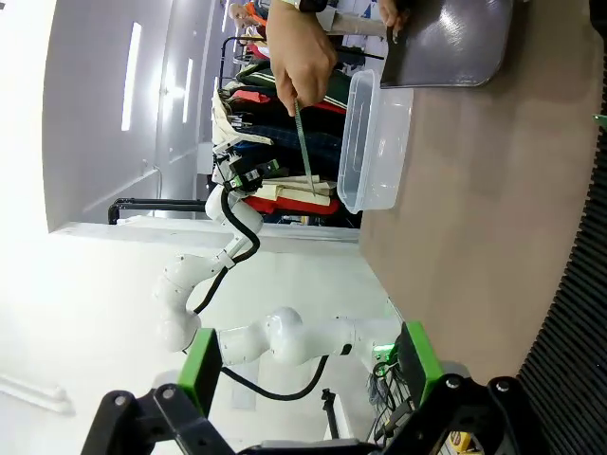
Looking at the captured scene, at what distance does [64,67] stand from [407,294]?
2.40 metres

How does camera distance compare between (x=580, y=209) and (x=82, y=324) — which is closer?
(x=580, y=209)

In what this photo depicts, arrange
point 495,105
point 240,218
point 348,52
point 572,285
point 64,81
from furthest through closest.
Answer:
point 348,52 > point 64,81 > point 240,218 > point 495,105 > point 572,285

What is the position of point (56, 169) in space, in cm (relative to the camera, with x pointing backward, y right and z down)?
(-185.1, -166.6, -44.4)

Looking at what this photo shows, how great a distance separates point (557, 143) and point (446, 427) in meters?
0.35

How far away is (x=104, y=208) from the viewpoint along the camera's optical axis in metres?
2.73

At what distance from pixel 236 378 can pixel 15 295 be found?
7.347 feet

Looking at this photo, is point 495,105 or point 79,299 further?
point 79,299

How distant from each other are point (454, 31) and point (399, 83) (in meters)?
0.16

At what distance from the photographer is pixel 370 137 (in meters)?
0.68

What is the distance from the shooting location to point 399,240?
2.439ft

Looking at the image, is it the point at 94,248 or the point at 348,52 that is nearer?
the point at 94,248

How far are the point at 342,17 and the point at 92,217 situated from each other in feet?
9.31

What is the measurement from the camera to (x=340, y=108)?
1.78m

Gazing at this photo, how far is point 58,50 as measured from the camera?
1544mm

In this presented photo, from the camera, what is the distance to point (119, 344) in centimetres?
211.0

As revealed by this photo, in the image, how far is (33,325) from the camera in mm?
2028

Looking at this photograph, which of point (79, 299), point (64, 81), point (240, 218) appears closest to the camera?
point (240, 218)

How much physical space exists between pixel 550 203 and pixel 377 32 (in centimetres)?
324.6

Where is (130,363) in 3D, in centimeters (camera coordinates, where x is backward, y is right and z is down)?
(-216.2, -127.0, 93.8)

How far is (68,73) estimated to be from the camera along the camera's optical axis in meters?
1.74

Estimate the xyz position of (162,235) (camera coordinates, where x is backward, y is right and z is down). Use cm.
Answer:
(-205.3, -89.9, 0.2)

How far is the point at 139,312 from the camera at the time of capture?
2.04 meters
